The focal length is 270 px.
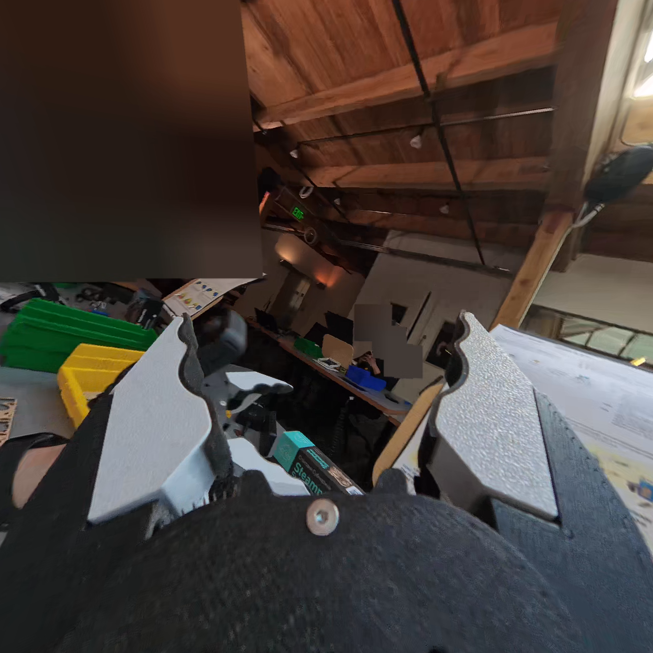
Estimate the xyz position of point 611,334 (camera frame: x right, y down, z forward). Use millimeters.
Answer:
(3228, 87, 3105)

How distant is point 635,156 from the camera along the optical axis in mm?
1920

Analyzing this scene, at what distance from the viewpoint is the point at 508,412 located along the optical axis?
2.94 inches

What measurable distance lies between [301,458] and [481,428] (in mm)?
358

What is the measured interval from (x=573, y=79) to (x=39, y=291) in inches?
104.87

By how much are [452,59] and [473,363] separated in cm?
308.3

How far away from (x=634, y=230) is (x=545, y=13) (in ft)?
8.374

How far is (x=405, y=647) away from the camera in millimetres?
37

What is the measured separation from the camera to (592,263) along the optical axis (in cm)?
328.0

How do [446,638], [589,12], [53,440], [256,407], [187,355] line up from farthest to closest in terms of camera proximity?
1. [589,12]
2. [256,407]
3. [53,440]
4. [187,355]
5. [446,638]

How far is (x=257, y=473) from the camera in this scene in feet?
0.203

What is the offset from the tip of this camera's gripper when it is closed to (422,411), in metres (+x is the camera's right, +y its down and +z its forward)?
(0.175, 0.166, 0.341)

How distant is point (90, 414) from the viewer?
75mm

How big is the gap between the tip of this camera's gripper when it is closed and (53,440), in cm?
26.1

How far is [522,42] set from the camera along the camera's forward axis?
1824 mm

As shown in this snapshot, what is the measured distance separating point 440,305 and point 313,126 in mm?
3439

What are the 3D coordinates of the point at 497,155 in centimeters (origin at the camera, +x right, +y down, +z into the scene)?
(183.1, -183.1, 292.9)

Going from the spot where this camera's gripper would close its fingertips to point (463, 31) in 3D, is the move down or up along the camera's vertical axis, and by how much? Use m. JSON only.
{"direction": "up", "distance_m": 2.172}

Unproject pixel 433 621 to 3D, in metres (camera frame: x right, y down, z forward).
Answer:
(0.015, 0.042, 0.039)

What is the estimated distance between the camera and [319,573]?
0.044 meters

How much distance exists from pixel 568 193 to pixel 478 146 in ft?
3.692

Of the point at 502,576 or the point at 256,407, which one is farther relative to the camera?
the point at 256,407

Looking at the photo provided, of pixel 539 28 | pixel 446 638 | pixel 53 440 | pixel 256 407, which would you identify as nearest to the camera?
pixel 446 638

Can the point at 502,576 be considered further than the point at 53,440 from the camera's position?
No

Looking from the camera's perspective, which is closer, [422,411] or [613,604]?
[613,604]

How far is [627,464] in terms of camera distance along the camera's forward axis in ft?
1.124

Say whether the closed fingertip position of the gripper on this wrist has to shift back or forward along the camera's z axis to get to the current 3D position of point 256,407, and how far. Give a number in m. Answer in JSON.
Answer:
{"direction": "forward", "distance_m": 0.660}
